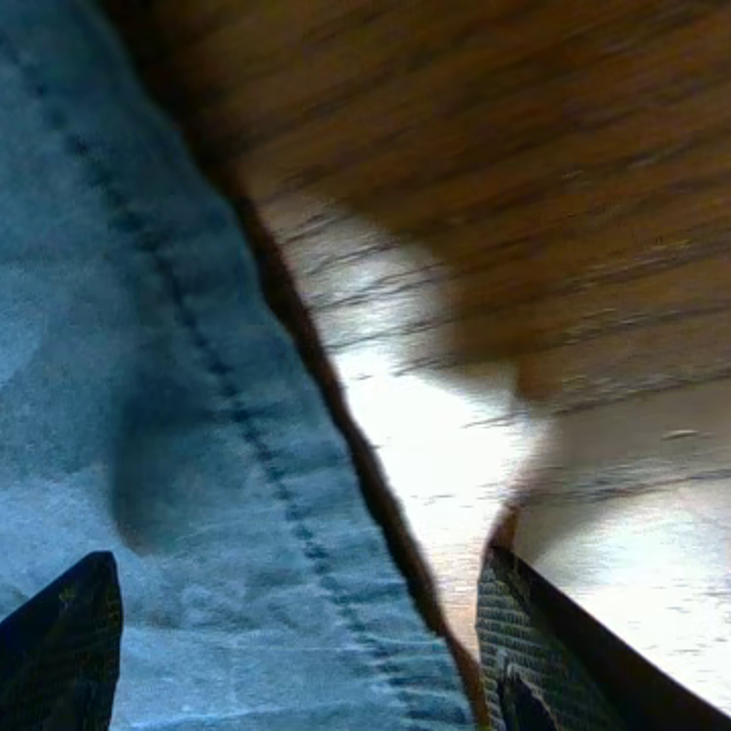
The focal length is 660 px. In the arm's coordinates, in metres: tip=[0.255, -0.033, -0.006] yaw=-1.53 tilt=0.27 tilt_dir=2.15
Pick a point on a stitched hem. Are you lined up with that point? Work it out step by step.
Stitched hem: pixel (267, 463)
Where the gripper would land: (311, 548)
Offset right in the image ≈ -0.006 m
Offset up in the image ≈ 0.016 m
Image right, in the arm's axes = (cos(yaw), sin(yaw)) = (cos(-1.53), sin(-1.53)) = (0.041, -0.999)
Image up, in the arm's axes = (-sin(yaw), cos(yaw)) = (0.999, 0.041)
Move = offset right * image right + offset up * image up = -0.006 * (0.041, -0.999) + 0.016 * (0.999, 0.041) = (0.016, 0.007) m
New position = tip + move = (0.255, -0.033) + (0.016, 0.007) = (0.271, -0.026) m
Length of the move = sqrt(0.016^2 + 0.007^2) = 0.017 m
Lined up (within 0.02 m)? 0.017 < 0.02, so yes
